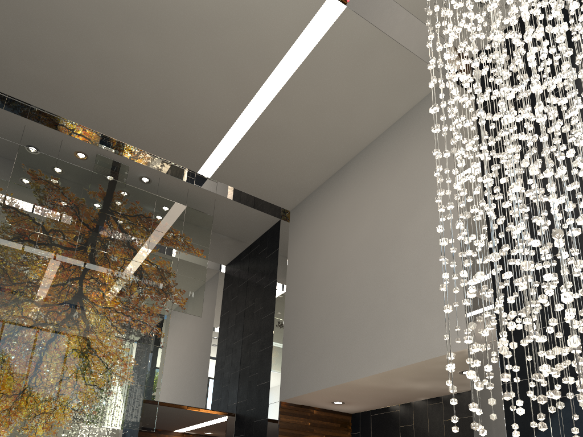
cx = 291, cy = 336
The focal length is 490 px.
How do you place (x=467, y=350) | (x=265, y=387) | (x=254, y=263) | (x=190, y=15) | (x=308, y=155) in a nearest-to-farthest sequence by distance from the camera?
(x=467, y=350), (x=190, y=15), (x=308, y=155), (x=265, y=387), (x=254, y=263)

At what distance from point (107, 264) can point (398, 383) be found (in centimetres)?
408

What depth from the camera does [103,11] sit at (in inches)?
192

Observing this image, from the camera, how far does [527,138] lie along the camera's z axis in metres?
2.64

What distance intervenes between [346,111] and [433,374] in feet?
10.9

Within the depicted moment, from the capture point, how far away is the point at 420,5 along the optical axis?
4.65 meters

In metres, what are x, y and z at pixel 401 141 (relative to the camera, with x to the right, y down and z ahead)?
(1.31, -2.33, 5.87)

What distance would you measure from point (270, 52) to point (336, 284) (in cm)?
273

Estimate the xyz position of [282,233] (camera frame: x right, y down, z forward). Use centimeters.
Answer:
(-15, -169, 805)

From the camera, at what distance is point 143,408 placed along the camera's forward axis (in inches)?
248

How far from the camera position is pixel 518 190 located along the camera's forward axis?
2243 mm

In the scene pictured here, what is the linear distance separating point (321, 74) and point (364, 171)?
137 cm

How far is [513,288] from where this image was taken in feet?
13.5

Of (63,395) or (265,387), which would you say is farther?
(265,387)

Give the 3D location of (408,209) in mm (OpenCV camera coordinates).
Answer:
(1306, -1415, 5480)

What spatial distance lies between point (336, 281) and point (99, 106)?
366cm

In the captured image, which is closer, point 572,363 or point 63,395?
point 572,363

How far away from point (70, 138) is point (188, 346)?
3.37m

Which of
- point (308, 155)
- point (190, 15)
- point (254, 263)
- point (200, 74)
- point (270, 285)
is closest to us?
point (190, 15)

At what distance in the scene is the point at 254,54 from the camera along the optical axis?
17.2ft

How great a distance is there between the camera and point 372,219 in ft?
19.7

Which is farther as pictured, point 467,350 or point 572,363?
point 467,350

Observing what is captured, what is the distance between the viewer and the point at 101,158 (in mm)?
6882
